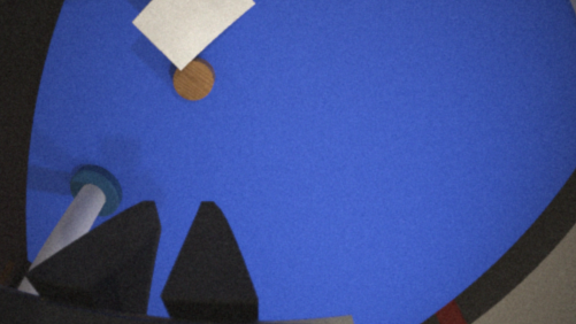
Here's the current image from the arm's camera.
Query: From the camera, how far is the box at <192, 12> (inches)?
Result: Around 8.7 inches
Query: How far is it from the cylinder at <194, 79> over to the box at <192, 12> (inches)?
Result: Around 4.0 inches
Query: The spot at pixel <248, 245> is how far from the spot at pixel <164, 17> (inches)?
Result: Around 15.2 inches
